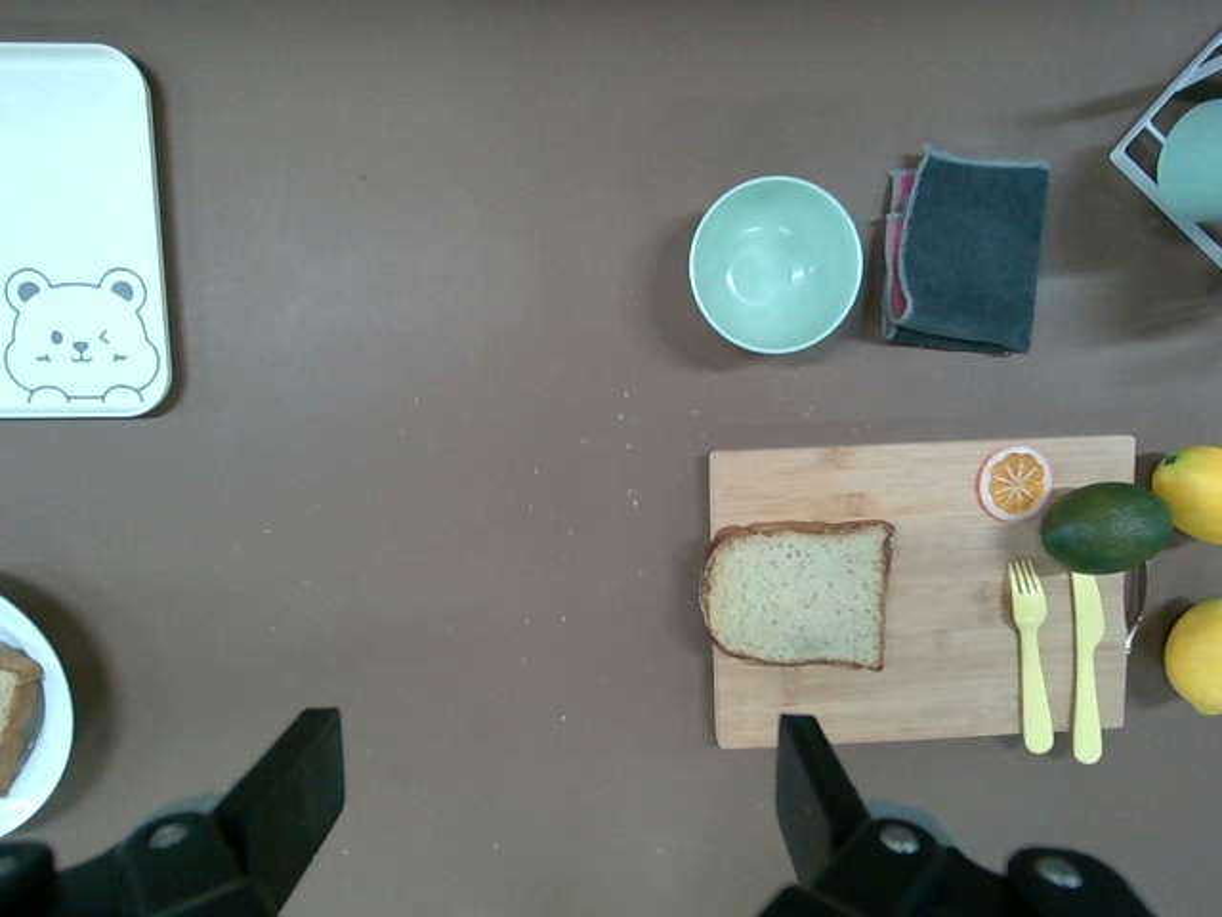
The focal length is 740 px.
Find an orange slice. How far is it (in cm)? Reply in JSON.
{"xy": [1016, 476], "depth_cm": 56.1}
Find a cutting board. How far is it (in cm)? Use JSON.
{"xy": [948, 679], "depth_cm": 58.4}
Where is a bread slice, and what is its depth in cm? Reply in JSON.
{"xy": [791, 591], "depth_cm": 55.6}
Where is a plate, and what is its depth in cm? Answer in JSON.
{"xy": [52, 721], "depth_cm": 57.0}
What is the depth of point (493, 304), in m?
0.561
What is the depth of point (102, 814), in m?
0.604
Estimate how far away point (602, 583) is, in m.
0.587
